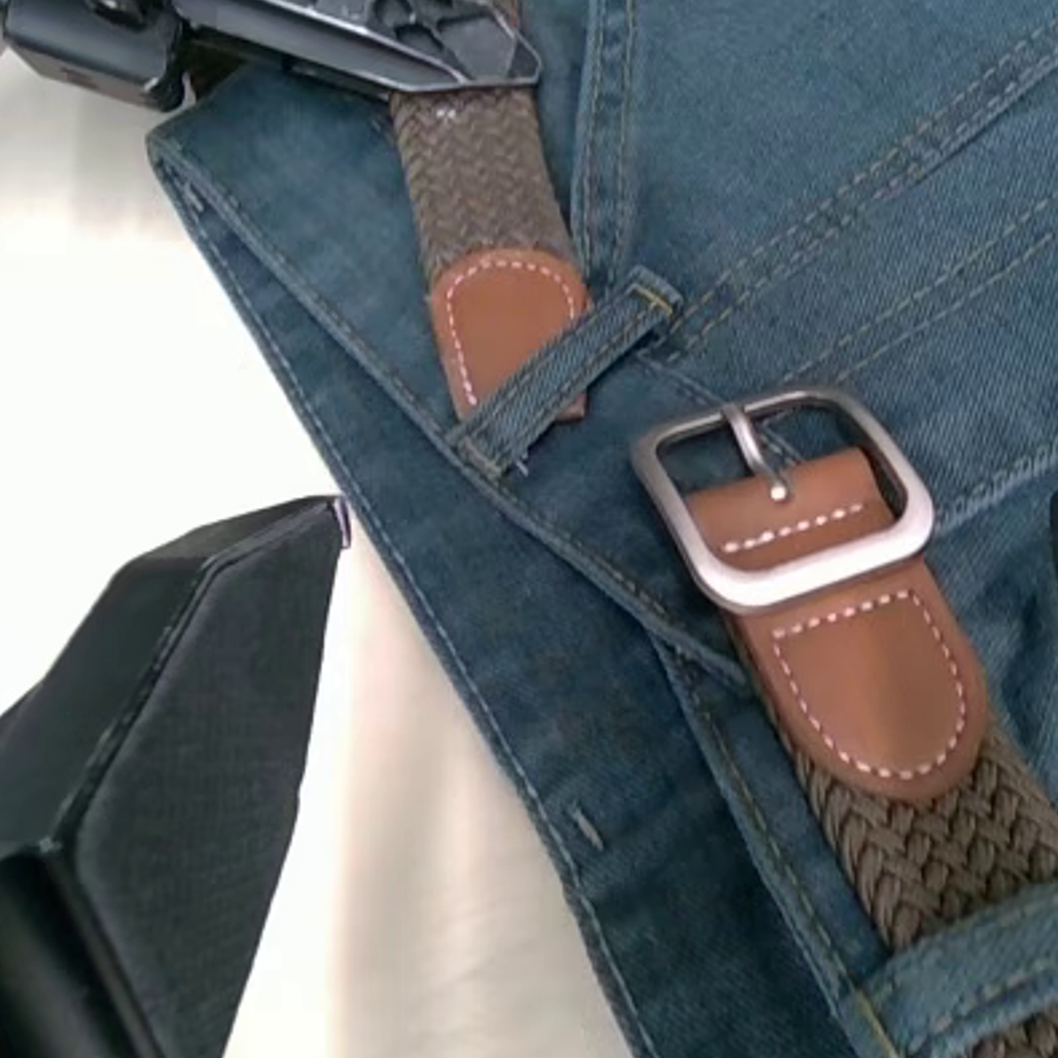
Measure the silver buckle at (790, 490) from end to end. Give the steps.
Actual size ≈ 4.0 cm
Edges: (672, 533), (901, 451)
Size in the image = √((901 - 672)² + (533 - 451)²) = 243 px
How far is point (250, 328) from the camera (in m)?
0.226
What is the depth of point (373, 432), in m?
0.207
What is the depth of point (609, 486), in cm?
18.1
